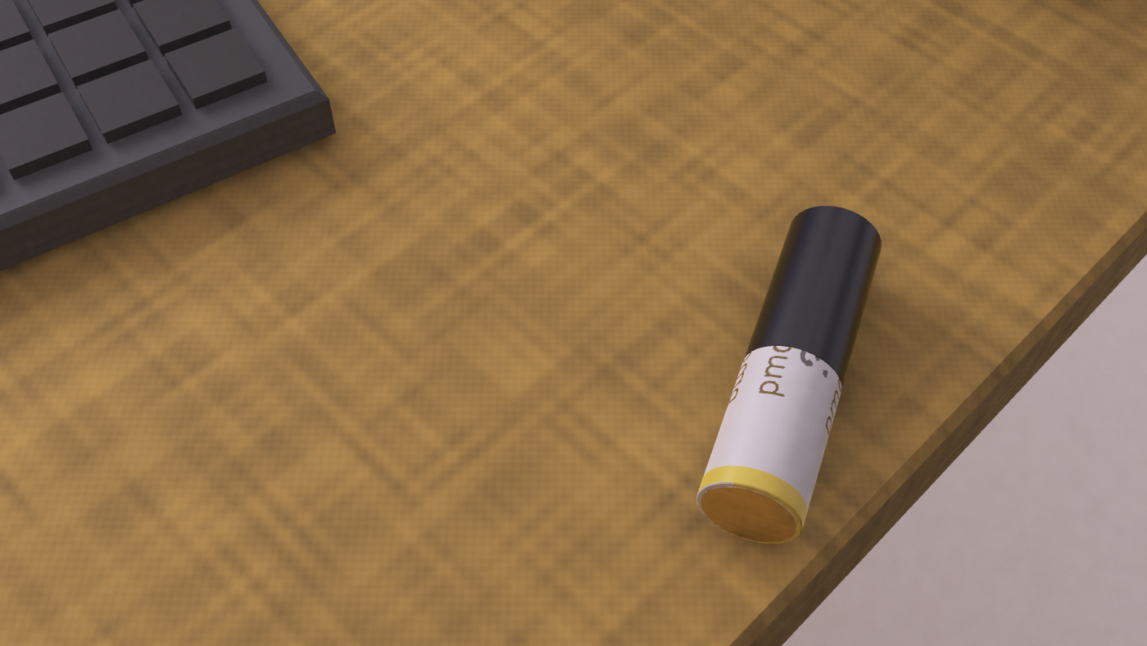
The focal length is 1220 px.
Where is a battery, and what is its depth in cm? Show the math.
Location: (791, 378)
Endpoints: (744, 357), (841, 389)
Span in the image = sqrt((841 - 744)^2 + (389 - 357)^2) = 102 px
Physical span ≈ 1.8 cm
Depth = focal length * physical span / span in the image = 1220 * 1.8 / 102 = 21.5 cm
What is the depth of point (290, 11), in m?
0.294
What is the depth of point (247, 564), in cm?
20.9
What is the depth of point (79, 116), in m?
0.253
